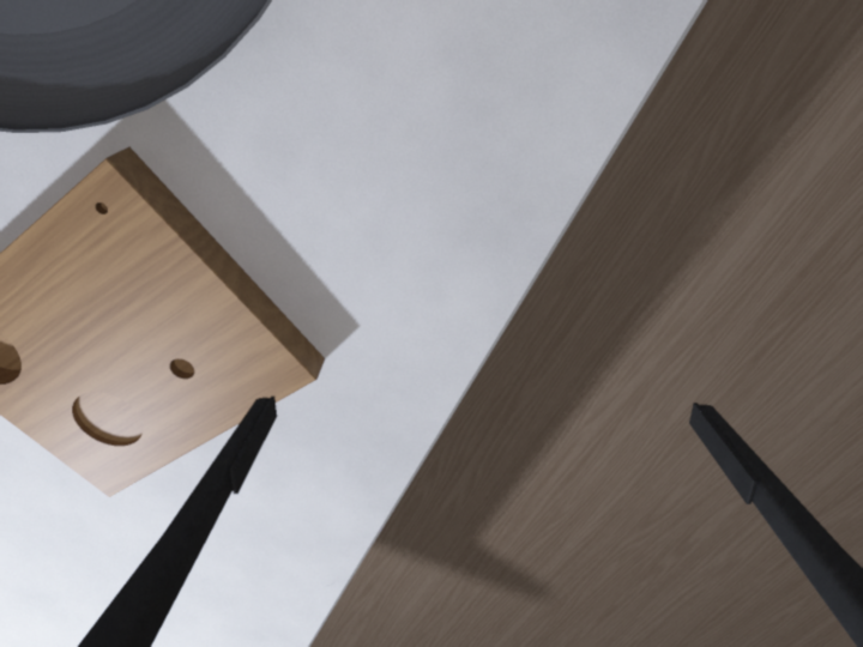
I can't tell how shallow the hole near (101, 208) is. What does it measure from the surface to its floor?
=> 4 mm
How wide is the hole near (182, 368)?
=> 11 mm
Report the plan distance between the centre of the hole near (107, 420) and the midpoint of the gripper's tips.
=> 192 mm
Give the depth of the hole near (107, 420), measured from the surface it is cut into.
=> 3 mm
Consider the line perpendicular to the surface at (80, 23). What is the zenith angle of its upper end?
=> 3 deg
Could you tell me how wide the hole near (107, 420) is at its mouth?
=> 34 mm
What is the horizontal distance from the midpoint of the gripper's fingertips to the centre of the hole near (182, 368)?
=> 139 mm
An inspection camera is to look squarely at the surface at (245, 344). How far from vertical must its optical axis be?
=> 0 deg
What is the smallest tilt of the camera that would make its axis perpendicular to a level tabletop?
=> 31 deg
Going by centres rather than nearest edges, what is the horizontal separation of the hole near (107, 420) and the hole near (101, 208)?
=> 109 mm
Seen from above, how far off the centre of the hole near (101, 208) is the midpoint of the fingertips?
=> 143 mm
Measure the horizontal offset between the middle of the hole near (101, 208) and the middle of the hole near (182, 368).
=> 74 mm
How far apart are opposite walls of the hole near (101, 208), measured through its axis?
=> 5 mm
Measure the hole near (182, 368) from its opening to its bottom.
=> 5 mm
